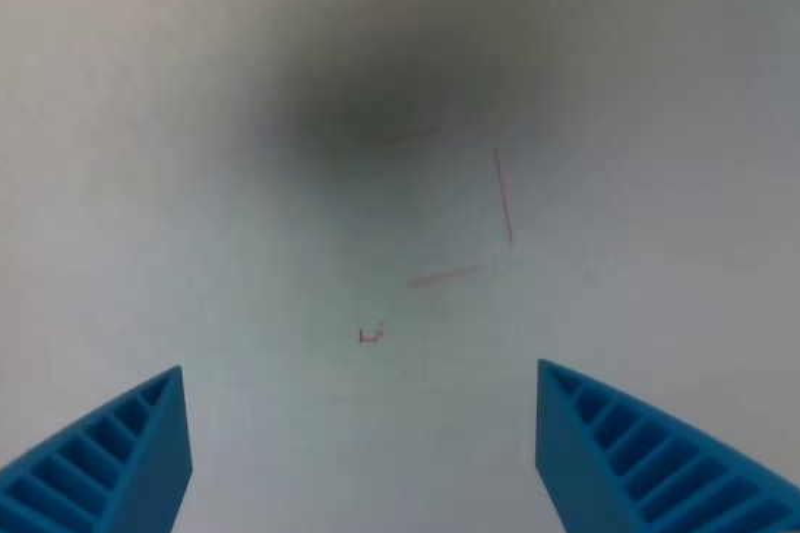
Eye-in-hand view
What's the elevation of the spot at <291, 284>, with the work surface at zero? 0 millimetres
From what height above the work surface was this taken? 383 millimetres
